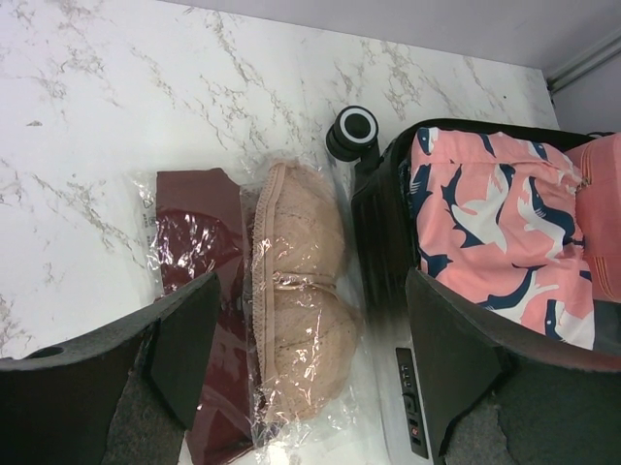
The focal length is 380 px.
the spot at [353, 57] z-depth (centimetres): 55.1
the spot at [296, 289] depth (centimetres): 37.9
depth separation the spot at [189, 241] to the spot at [507, 121] (centimetres): 28.8
deeper of the black wheel located at [354, 131] and the luggage wall located at [383, 243]: black wheel
depth reading for the maroon wrapped packet located at [195, 247] (centimetres): 36.5
further back: the spot at [532, 346] or the spot at [510, 82]: spot at [510, 82]
the black wheel located at [354, 131] / the maroon wrapped packet located at [195, 247] distance (centimetres): 23.0
